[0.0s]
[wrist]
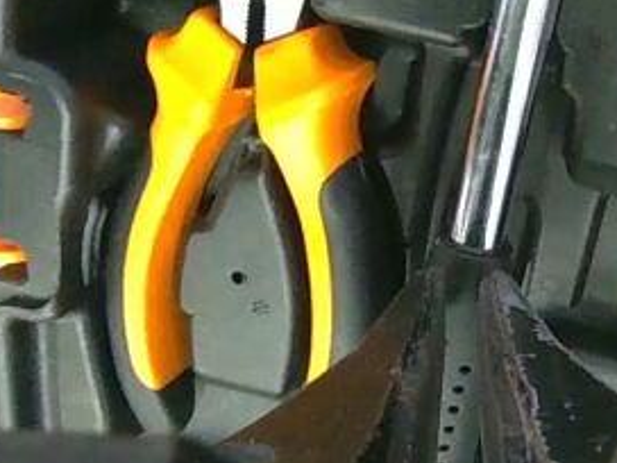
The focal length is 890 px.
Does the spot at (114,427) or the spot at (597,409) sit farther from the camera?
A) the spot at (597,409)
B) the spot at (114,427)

B

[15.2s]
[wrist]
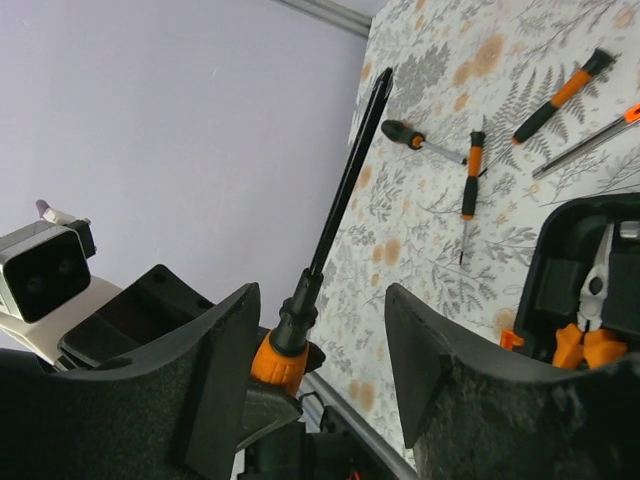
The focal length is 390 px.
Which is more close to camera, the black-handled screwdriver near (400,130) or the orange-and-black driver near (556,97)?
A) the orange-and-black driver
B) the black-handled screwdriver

A

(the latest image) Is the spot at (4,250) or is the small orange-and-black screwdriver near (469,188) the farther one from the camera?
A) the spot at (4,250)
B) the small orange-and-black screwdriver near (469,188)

B

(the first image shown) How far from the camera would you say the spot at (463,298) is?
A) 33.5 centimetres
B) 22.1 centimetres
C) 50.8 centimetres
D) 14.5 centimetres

D

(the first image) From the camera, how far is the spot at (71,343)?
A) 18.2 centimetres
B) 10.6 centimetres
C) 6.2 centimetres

A

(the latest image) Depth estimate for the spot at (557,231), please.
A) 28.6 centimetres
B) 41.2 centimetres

A

